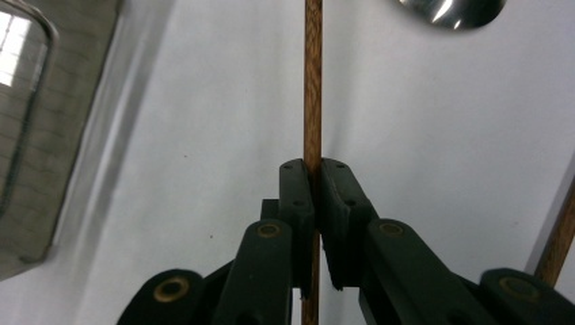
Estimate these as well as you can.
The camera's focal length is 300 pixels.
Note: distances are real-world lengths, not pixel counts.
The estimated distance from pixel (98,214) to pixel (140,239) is 26 mm.
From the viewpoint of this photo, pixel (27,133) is 118 mm away.
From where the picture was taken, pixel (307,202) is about 77 mm away.
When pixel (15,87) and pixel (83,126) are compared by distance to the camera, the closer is pixel (15,87).
